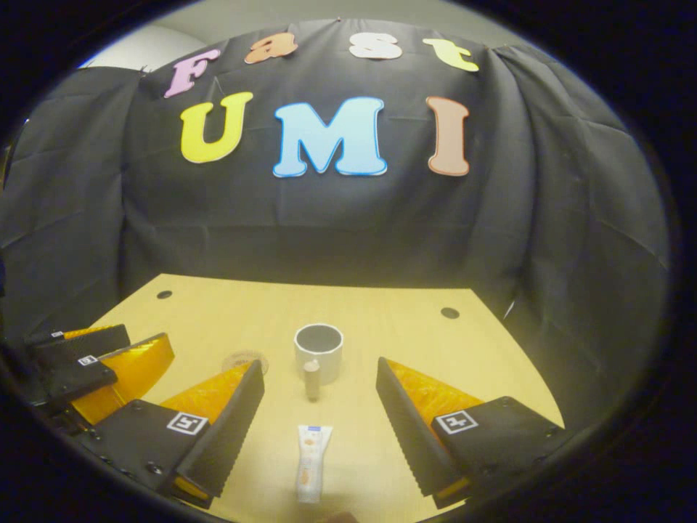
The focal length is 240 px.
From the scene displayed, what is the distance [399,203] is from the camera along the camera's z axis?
0.674 m

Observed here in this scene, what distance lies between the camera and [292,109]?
590 mm

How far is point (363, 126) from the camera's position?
1.974 ft

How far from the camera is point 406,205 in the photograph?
67.9cm

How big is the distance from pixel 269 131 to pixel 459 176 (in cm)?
62.6

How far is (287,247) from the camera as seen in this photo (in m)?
0.731

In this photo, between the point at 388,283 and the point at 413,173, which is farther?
the point at 388,283

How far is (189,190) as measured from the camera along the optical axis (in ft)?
2.197

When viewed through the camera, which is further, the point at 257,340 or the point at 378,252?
the point at 378,252

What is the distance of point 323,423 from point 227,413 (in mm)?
281

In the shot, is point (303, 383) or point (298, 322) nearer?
point (303, 383)

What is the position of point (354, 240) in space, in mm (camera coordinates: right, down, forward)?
(20, -75, 718)

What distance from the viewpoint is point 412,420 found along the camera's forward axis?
7.3cm

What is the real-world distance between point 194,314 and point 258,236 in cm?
35.5

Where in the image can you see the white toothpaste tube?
[312, 472]

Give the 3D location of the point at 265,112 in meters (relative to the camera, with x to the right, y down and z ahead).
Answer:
(-0.259, -0.574, 0.593)

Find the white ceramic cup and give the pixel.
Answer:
(319,352)

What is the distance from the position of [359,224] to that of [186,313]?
0.583m

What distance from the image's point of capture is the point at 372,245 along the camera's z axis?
0.723 meters
